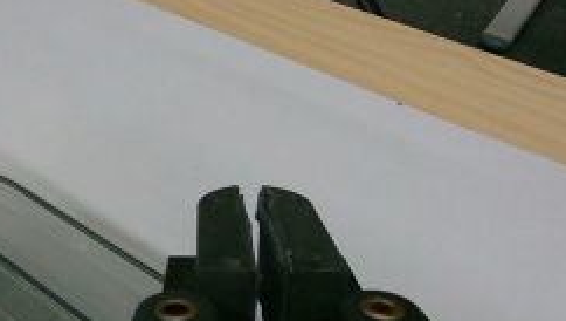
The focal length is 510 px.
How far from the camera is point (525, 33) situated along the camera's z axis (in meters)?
1.366

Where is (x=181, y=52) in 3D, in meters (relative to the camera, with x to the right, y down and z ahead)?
(-0.075, -0.078, 0.371)

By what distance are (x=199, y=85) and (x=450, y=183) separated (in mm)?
171

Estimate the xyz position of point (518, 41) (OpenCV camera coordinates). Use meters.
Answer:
(0.561, -0.286, 1.352)

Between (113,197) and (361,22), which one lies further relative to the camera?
(361,22)

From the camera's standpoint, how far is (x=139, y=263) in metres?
0.257

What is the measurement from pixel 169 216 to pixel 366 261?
11.0cm

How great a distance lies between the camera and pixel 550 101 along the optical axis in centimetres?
37.2

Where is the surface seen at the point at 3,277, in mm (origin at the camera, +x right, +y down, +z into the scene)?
(-45, 19, 75)

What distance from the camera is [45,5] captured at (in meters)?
0.407

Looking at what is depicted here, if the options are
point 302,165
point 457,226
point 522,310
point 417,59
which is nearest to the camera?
point 522,310

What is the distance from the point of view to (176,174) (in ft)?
0.993

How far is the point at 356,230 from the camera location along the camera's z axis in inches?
11.06

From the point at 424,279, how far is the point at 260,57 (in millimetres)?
189

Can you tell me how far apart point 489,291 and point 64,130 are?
26.7cm

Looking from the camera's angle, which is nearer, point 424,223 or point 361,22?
point 424,223

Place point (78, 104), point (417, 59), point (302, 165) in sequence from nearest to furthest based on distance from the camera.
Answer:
point (302, 165) → point (78, 104) → point (417, 59)

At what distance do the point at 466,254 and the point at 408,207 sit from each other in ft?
0.124

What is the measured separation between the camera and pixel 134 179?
30.0 cm

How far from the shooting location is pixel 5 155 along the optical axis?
309mm

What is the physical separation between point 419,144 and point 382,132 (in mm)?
23

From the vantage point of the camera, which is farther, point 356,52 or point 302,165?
point 356,52

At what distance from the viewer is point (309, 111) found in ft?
1.100
